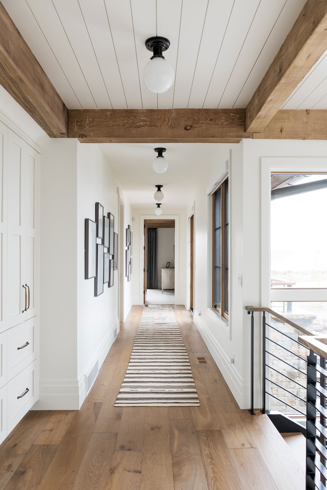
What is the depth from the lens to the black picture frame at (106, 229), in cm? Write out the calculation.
Edge pixels: (106, 216), (105, 247)
Physical size across the line of sight ≈ 36.5 cm
Size in pixels = √((106 - 105)² + (247 - 216)²) = 31 px
Focal length ≈ 320 px
Depth = focal length × physical size / size in pixels = 320 × 36.5 / 31 = 376.8 cm
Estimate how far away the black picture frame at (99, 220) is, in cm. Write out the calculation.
Edge pixels: (99, 202), (98, 237)
Physical size across the line of sight ≈ 37.1 cm
Size in pixels = √((99 - 98)² + (237 - 202)²) = 35 px
Depth = focal length × physical size / size in pixels = 320 × 37.1 / 35 = 339.2 cm
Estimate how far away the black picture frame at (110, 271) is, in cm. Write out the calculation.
Edge pixels: (110, 259), (110, 287)
Physical size across the line of sight ≈ 37.3 cm
Size in pixels = 287 - 259 = 28 px
Depth = focal length × physical size / size in pixels = 320 × 37.3 / 28 = 426.3 cm
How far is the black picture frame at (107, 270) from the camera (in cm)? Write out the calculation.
Edge pixels: (106, 252), (106, 282)
Physical size across the line of sight ≈ 36.4 cm
Size in pixels = 282 - 252 = 30 px
Depth = focal length × physical size / size in pixels = 320 × 36.4 / 30 = 388.3 cm
